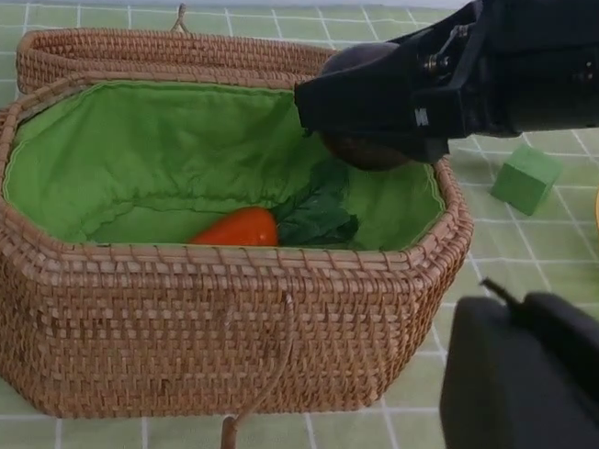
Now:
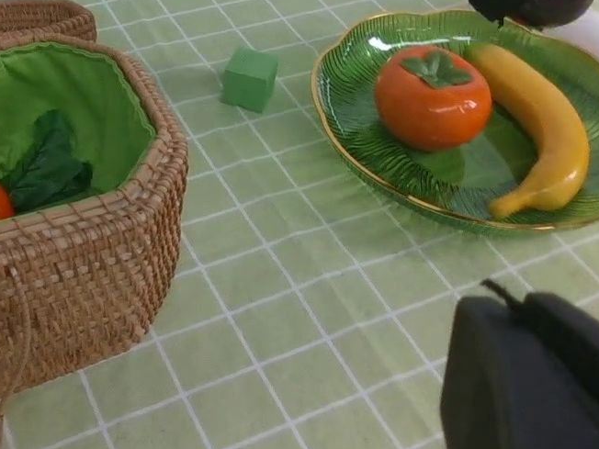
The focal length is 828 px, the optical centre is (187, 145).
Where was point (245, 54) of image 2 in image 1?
[529, 153]
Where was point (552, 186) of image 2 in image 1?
out of view
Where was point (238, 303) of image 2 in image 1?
hidden
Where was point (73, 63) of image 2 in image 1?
hidden
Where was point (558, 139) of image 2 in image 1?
out of view
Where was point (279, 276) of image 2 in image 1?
hidden
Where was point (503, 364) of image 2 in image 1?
on the gripper
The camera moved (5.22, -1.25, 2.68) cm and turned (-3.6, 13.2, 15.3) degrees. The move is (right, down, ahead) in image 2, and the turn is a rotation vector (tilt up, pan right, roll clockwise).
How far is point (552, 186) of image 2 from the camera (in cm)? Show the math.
Same point in image 1: out of view, so can't triangulate
Depth ≈ 54.3 cm
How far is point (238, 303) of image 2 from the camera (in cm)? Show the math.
Same point in image 1: hidden, so can't triangulate
Depth ≈ 51.5 cm
